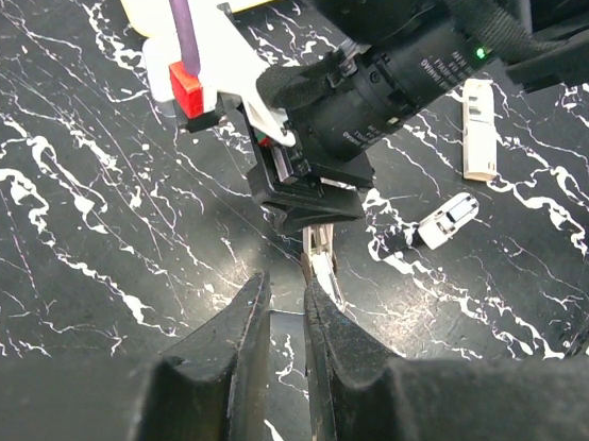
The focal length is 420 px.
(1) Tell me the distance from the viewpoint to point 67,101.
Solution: ~41.6 centimeters.
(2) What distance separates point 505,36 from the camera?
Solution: ~17.1 centimeters.
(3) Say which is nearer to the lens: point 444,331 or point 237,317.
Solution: Point 237,317.
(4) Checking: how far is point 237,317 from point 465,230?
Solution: ~36.9 centimeters.
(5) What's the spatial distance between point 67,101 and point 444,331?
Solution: ~43.3 centimeters.
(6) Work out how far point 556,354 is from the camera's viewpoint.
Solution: ~39.6 centimeters.
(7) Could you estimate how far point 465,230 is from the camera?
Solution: ~42.0 centimeters.
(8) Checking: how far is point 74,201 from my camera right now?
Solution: ~39.2 centimeters.
